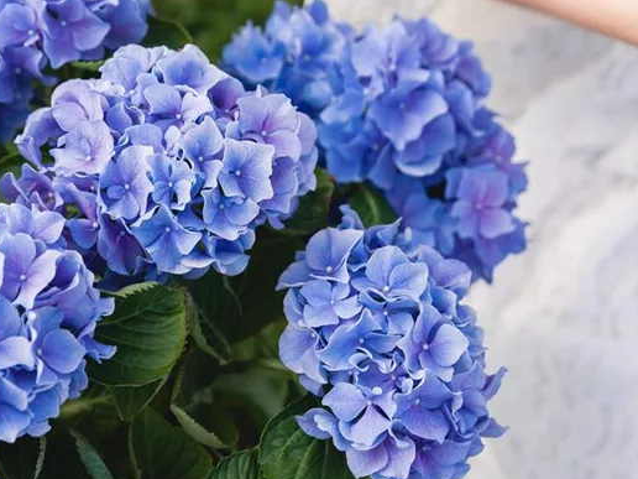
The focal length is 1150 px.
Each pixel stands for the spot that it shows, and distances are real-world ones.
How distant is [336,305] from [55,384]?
214 mm

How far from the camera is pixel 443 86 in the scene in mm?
1053

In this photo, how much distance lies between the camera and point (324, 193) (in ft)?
3.38

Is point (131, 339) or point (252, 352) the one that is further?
point (252, 352)

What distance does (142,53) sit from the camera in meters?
0.89

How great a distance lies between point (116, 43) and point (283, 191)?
0.95 feet

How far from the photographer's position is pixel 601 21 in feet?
3.76

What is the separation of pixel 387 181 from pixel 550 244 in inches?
12.8

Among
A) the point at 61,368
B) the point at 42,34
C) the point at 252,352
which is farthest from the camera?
the point at 252,352

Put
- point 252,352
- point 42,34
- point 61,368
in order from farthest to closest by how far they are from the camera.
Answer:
point 252,352, point 42,34, point 61,368

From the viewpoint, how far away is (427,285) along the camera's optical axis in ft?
2.81

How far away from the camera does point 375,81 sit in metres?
1.04

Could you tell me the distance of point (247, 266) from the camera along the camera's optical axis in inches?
40.4

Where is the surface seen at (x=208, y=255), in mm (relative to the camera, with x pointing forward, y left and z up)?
(835, 80, -12)

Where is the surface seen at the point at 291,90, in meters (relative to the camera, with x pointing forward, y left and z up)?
(1.09, 0.03, 0.14)

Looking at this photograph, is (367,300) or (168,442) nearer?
(367,300)

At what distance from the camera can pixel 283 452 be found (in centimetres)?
88

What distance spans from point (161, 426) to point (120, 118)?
0.30 m

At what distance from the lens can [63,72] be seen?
1043 mm

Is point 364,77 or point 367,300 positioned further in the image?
point 364,77

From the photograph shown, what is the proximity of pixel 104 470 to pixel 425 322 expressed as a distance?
0.30 metres

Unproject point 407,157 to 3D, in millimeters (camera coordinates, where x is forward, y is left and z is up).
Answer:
(1046, -80, 74)

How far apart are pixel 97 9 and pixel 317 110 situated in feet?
0.73
